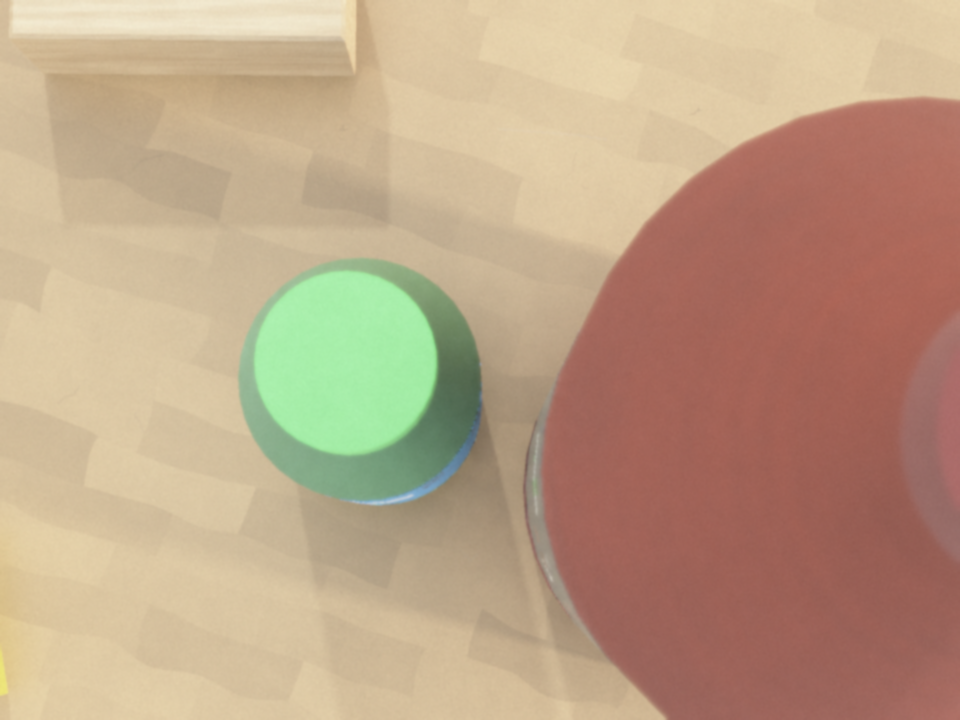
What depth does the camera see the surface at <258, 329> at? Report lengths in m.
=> 0.394
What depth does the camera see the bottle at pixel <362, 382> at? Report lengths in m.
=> 0.359
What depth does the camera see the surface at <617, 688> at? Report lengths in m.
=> 0.489
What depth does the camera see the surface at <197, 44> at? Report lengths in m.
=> 0.467
